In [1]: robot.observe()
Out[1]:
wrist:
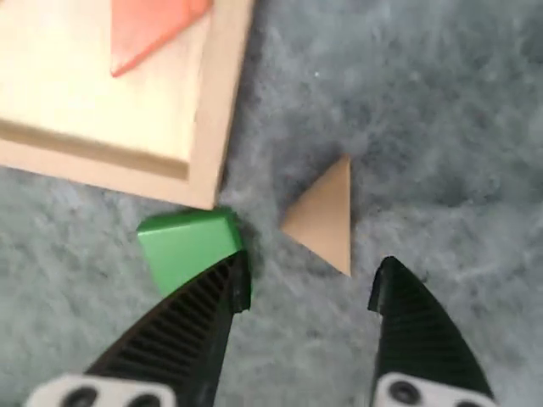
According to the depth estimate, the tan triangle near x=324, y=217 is 5.0 inches from the camera.
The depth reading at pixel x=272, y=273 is 6.0 inches.
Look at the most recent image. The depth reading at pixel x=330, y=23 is 4.2 inches.
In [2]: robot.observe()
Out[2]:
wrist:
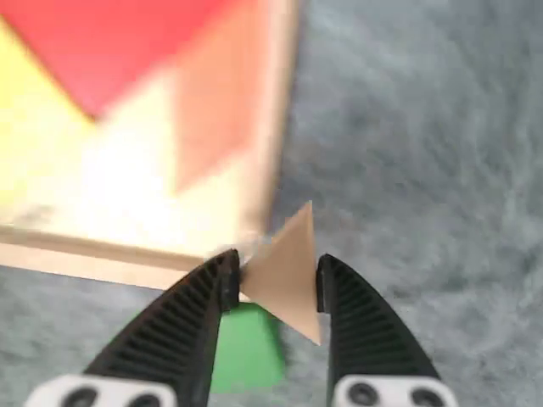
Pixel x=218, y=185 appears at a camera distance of 5.5 inches.
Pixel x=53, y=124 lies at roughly 5.1 inches from the camera.
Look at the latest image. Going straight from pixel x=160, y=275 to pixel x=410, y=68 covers 4.6 inches.
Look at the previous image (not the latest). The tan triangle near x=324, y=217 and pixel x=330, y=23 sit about 2.3 inches from each other.
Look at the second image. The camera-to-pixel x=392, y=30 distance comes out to 5.0 inches.
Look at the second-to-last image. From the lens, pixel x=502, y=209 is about 5.3 inches away.
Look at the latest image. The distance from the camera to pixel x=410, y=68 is 5.2 inches.
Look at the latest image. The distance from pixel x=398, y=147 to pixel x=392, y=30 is 1.6 inches.
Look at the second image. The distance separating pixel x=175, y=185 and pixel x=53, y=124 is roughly 1.7 inches.
